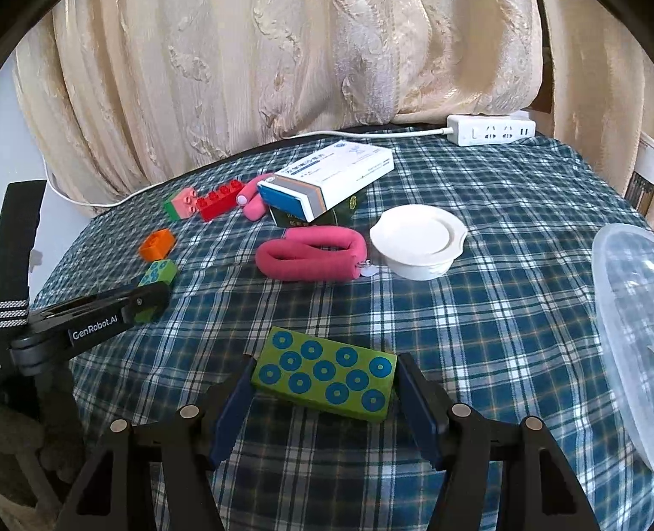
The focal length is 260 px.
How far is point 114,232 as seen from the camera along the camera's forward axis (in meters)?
0.392

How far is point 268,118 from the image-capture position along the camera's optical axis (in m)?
0.422

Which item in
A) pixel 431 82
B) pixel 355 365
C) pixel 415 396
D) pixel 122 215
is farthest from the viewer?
pixel 122 215

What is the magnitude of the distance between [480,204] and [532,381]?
0.167 meters

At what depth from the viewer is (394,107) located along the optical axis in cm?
35.9

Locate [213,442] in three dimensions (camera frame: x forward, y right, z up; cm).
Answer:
(5.9, -3.3, -5.1)

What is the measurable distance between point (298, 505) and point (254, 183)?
0.288 m

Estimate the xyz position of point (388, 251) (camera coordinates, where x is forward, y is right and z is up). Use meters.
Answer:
(0.157, 0.037, 0.009)

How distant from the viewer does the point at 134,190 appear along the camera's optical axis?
52.2 centimetres

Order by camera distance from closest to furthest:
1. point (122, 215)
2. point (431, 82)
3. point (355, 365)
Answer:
1. point (355, 365)
2. point (431, 82)
3. point (122, 215)

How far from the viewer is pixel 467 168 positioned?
26.7 cm

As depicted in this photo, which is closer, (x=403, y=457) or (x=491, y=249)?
(x=403, y=457)

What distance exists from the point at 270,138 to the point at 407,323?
1.479ft

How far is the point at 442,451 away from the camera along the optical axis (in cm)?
5.6

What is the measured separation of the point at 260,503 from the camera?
0.082 meters

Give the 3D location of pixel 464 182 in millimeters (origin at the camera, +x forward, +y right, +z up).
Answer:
(244, 144, 90)

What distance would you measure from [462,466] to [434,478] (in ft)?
0.179

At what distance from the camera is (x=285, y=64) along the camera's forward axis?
34.7 centimetres

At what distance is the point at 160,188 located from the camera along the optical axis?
1.583 feet

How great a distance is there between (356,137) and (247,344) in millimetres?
348

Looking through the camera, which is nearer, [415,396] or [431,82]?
[415,396]

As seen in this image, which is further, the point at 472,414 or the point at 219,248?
the point at 219,248

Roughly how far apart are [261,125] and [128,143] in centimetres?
32.6
